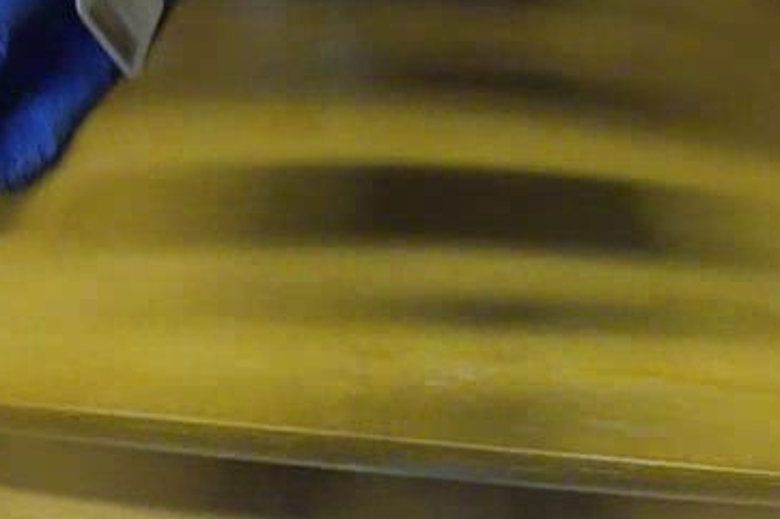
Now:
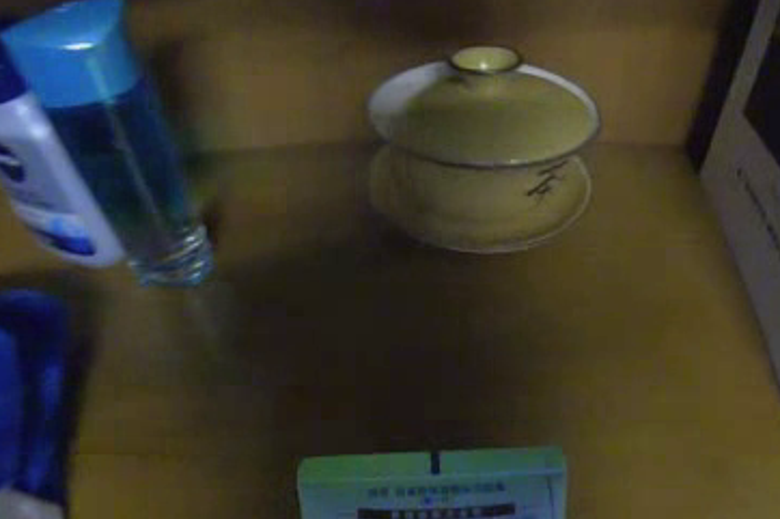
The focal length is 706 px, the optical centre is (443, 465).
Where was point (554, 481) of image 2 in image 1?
moved
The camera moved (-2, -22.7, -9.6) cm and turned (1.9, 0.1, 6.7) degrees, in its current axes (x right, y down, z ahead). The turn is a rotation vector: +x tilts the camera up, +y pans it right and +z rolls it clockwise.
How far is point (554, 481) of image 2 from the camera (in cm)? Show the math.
In image 1: it moved, so can't triangulate
Depth ≈ 11.2 cm
